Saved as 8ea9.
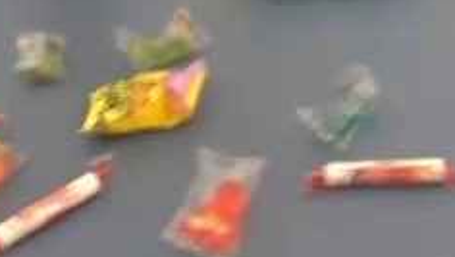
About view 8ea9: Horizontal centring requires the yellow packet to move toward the right.
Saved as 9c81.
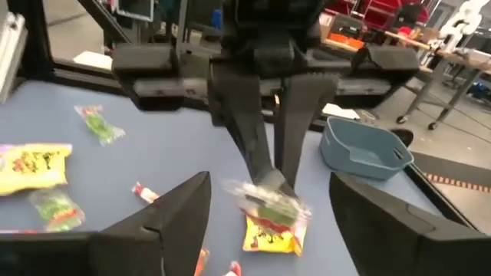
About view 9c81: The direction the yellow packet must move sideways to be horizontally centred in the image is right.
